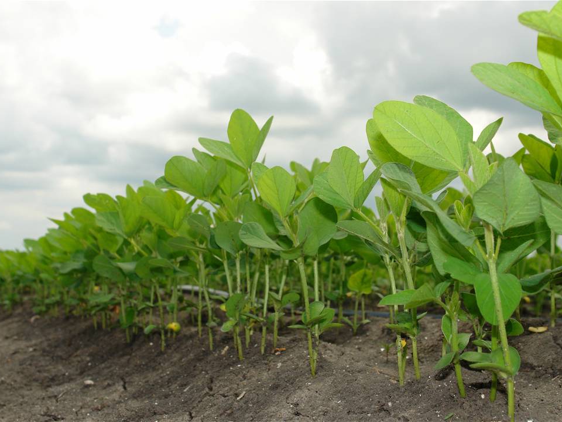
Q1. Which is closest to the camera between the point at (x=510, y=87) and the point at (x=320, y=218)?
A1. The point at (x=510, y=87)

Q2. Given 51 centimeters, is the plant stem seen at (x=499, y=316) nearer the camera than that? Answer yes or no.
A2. Yes

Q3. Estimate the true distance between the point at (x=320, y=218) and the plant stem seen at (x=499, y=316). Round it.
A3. About 18 centimeters

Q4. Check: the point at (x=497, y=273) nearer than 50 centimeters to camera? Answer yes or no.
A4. Yes

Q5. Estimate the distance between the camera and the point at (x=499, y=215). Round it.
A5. About 35 centimeters

